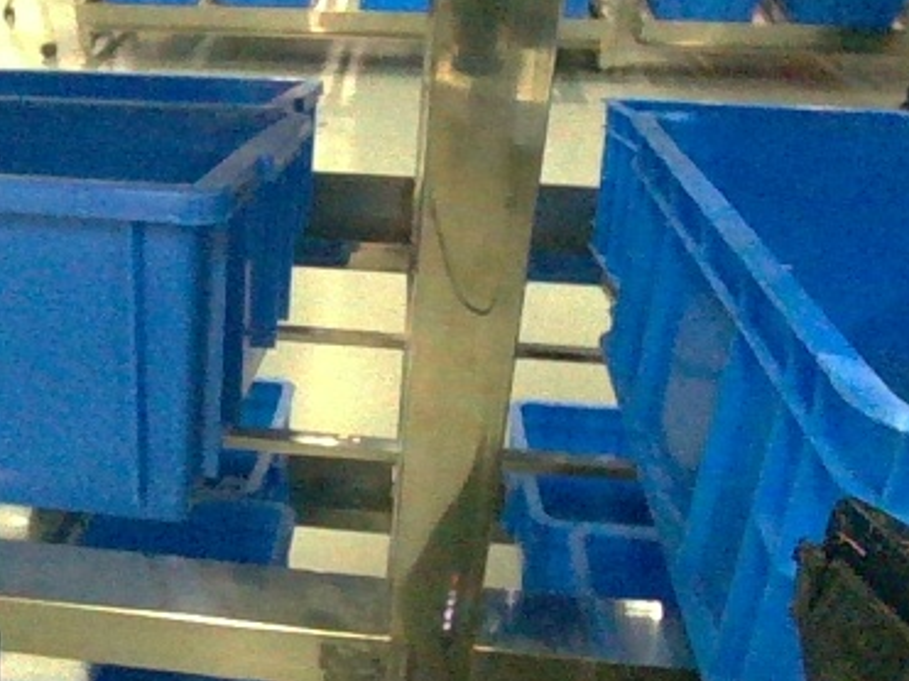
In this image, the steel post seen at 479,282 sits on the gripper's right.
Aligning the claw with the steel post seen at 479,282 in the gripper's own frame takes 48 mm to the right and 93 mm down.
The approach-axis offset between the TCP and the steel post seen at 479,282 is 233 mm.
